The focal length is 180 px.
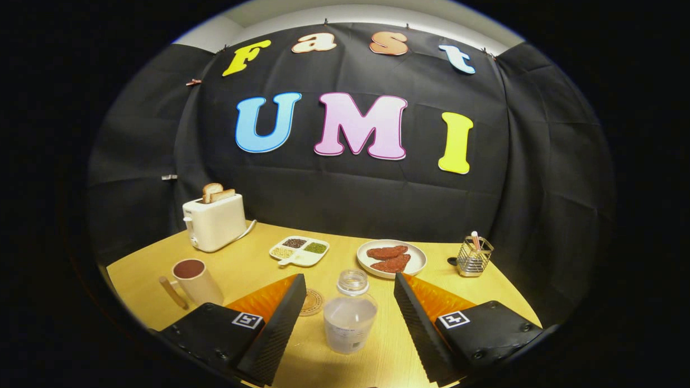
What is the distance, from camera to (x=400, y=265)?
0.43m

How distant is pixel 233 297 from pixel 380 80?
93.2 cm

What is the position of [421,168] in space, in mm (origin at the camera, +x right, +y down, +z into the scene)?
(289, -113, 649)

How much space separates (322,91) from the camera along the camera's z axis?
0.64 meters

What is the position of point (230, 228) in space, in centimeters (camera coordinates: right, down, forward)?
(-39.1, 12.9, 52.5)

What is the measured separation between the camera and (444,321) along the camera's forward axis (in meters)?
0.06

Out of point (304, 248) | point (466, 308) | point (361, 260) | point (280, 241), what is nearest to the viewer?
point (466, 308)

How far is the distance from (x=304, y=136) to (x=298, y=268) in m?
0.54

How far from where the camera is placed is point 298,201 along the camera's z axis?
0.72m

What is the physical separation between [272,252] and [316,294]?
228 millimetres

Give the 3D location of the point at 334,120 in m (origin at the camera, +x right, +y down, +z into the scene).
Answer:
(-0.041, -0.323, 0.653)

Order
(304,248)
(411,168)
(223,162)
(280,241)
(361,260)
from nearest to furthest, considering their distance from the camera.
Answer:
(361,260), (304,248), (280,241), (411,168), (223,162)

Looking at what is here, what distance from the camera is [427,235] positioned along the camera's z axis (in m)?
0.69

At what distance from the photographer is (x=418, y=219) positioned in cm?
67.8

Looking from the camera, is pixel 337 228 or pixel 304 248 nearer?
pixel 304 248

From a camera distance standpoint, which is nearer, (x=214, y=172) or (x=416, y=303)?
(x=416, y=303)

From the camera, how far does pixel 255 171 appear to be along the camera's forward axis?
725mm

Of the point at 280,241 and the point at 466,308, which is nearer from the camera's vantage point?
the point at 466,308

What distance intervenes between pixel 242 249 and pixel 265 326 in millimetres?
534

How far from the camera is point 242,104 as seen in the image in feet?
2.24

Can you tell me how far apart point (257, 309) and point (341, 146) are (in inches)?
25.71

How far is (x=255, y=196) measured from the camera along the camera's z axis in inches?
29.30

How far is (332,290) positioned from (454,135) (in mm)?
744
